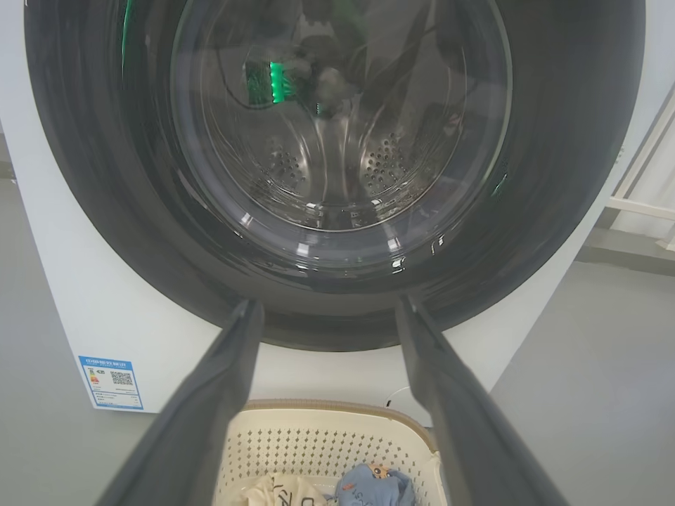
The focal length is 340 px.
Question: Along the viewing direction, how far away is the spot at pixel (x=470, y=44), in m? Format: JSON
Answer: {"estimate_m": 0.290}

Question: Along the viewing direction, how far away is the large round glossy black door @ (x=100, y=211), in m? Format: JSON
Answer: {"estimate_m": 0.302}

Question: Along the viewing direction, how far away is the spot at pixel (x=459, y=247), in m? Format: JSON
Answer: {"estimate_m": 0.359}

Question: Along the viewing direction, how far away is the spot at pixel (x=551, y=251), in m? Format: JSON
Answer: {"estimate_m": 0.337}

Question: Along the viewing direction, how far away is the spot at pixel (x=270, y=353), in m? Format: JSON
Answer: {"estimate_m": 0.437}

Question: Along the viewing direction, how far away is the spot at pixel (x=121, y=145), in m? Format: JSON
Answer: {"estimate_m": 0.287}

